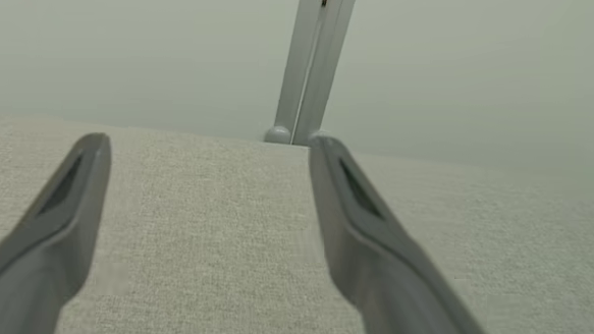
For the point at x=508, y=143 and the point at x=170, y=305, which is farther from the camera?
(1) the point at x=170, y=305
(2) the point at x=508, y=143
(2) the point at x=508, y=143
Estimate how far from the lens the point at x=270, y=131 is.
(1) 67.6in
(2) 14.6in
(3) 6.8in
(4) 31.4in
(4) 31.4in
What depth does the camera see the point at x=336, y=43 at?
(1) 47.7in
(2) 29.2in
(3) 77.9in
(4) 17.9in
(2) 29.2in
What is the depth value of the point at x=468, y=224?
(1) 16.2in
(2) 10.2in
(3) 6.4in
(1) 16.2in
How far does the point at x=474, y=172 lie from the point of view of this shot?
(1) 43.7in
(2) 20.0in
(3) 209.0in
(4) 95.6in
(2) 20.0in
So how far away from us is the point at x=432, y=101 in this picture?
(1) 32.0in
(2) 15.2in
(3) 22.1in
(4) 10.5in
(1) 32.0in
